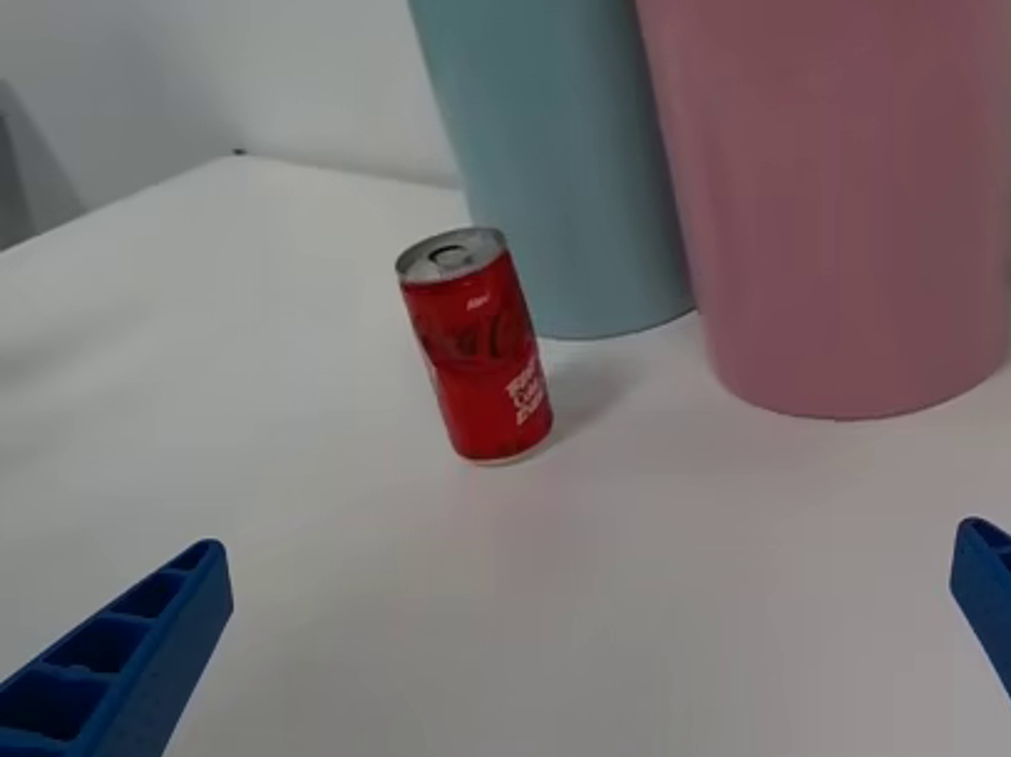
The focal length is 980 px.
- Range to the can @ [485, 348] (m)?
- about 0.436 m
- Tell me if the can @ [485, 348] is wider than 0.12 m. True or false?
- false
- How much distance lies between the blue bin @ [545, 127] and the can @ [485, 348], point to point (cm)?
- about 12.7 cm
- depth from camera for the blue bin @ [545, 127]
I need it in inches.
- about 19.6 in
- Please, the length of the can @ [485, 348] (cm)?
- about 11.0 cm
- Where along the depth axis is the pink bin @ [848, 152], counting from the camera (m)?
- about 0.380 m
